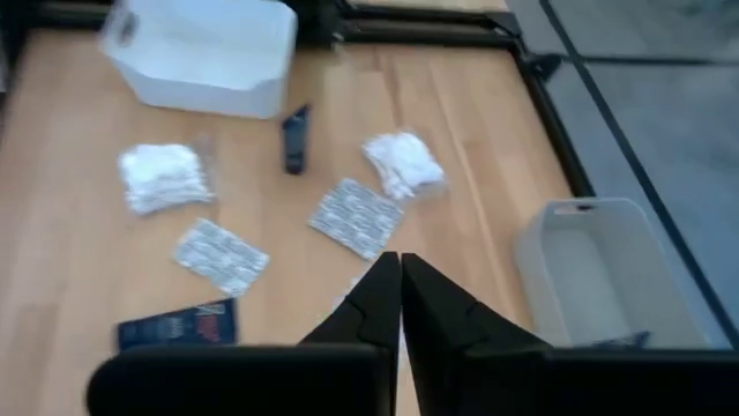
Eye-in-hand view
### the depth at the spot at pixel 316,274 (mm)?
roughly 414 mm

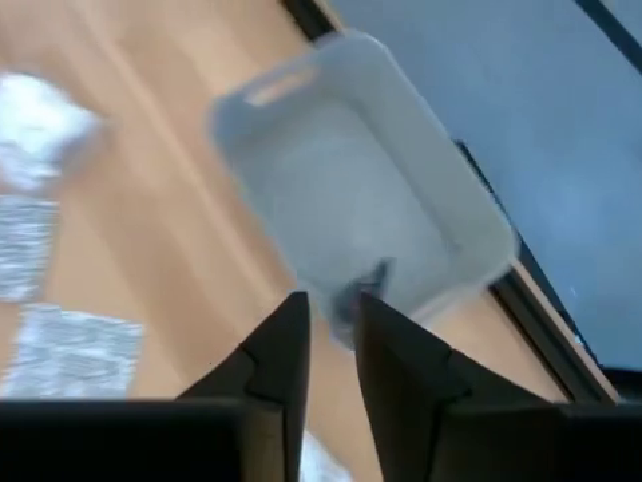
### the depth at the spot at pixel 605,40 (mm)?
roughly 1435 mm

